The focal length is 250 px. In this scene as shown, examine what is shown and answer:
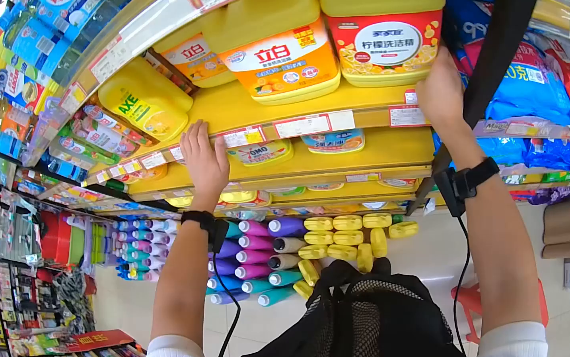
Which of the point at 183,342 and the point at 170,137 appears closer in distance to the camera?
the point at 183,342

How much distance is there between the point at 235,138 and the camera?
1.416ft

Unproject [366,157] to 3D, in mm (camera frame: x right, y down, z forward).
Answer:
(201, -54, 577)

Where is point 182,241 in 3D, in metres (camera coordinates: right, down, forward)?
(-0.171, 0.100, 0.369)

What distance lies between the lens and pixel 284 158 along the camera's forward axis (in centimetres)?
64.6

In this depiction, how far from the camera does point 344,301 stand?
371 mm

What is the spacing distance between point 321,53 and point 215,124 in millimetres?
243

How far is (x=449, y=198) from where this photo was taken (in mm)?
284

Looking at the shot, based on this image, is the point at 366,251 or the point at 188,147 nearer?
the point at 188,147

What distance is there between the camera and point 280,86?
338 mm

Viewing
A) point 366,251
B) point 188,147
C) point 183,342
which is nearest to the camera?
point 183,342

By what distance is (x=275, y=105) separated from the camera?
0.371 m

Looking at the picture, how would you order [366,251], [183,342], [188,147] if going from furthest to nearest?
[366,251], [188,147], [183,342]

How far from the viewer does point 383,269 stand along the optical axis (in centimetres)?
116.1

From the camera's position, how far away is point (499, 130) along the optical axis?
30.7 centimetres

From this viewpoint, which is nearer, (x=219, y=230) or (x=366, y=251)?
(x=219, y=230)

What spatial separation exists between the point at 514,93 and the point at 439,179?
0.637 feet

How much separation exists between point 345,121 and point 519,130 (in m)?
0.348

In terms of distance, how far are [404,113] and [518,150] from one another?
442 mm

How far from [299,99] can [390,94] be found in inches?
5.57

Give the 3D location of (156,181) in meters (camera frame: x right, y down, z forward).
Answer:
(-0.506, 0.004, 0.862)

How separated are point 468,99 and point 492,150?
0.317 m

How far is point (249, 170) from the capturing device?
0.691 m
